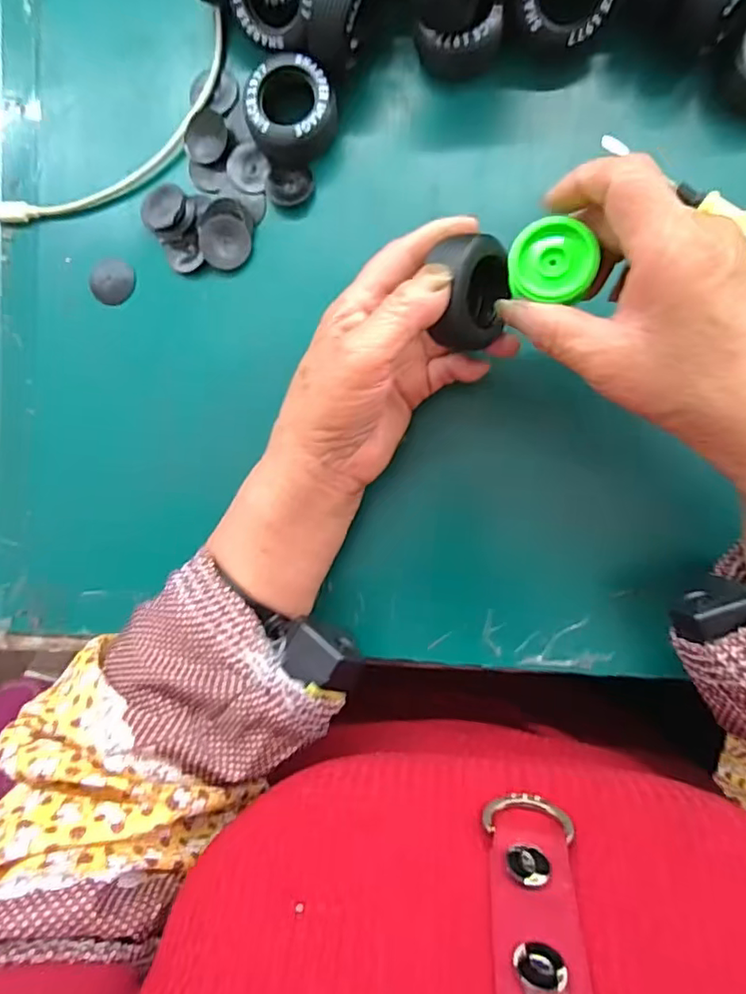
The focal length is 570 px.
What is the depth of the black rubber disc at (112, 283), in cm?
33.4
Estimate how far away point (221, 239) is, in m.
0.319
